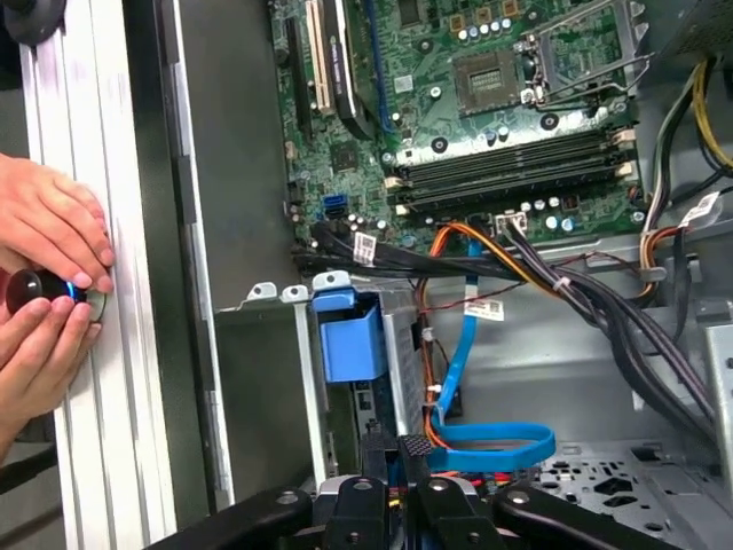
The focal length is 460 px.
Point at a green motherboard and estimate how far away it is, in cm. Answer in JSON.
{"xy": [454, 125], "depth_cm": 32.5}
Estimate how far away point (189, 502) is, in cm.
19.9
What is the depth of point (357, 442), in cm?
20.0
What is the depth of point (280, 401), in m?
0.299
